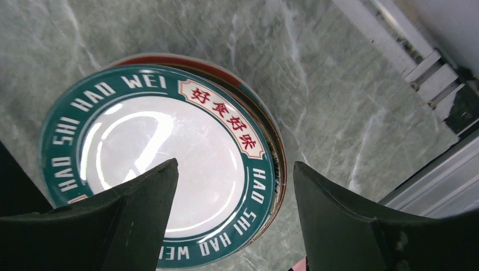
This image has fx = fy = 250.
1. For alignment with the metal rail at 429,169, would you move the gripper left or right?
Right, I think.
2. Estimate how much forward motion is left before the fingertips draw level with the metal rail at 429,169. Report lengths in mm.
60 mm in the pointing direction.
